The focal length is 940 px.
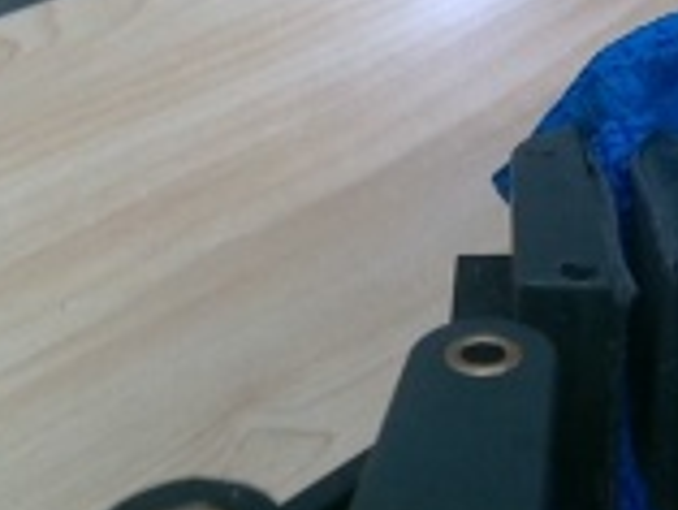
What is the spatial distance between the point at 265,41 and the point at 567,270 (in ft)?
0.80

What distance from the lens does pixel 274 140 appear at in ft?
0.93

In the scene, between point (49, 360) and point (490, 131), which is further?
point (490, 131)

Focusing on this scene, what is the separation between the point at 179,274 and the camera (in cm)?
26.0

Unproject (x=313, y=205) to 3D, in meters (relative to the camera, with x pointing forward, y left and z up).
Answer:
(0.269, 0.006, 0.014)

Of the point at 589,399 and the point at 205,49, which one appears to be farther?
the point at 205,49

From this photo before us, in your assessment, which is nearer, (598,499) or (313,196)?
(598,499)

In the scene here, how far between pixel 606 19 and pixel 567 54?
0.02 m

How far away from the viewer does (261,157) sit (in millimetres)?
281

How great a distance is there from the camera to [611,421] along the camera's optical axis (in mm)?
80

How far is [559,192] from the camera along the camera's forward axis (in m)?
0.09

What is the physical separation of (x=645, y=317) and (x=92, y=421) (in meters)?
0.18

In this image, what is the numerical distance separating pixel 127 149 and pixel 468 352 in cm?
22.9

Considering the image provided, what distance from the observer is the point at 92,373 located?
0.25 m

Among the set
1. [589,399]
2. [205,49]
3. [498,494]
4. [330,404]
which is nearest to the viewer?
[498,494]

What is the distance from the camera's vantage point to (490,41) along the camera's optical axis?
0.30 meters

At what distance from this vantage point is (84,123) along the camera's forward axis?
294 millimetres

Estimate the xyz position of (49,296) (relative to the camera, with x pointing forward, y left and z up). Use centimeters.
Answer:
(26.0, 7.3, -1.0)

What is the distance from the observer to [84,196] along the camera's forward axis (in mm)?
278

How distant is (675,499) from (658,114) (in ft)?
0.17

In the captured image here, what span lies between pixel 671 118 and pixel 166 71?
8.59 inches

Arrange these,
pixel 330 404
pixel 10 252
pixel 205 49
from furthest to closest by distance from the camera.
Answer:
1. pixel 205 49
2. pixel 10 252
3. pixel 330 404

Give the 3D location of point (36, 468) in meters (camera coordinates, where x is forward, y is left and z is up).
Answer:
(0.234, 0.067, -0.048)
